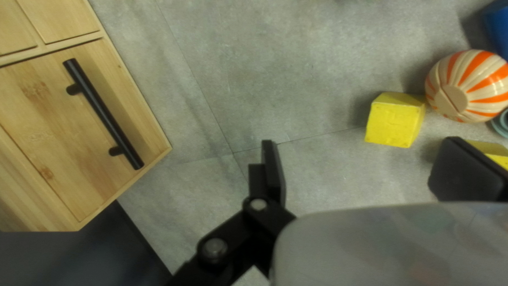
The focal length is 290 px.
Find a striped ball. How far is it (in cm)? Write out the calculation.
Location: (466, 87)
Edges: (466, 50), (466, 123)
Size in pixels = 123 - 50 = 73 px
Real size ~ 5.2 cm
Distance from the camera = focal length * real size / size in pixels = 290 * 5.2 / 73 = 20.7 cm
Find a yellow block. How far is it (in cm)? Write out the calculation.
Location: (394, 119)
Edges: (391, 146), (400, 92)
Size in pixels = sqrt((400 - 391)**2 + (146 - 92)**2) = 55 px
Real size ~ 4.7 cm
Distance from the camera = focal length * real size / size in pixels = 290 * 4.7 / 55 = 24.8 cm
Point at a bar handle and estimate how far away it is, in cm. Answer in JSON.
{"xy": [103, 114], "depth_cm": 28.7}
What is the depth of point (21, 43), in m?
0.259
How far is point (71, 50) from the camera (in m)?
0.299
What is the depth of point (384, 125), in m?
0.247
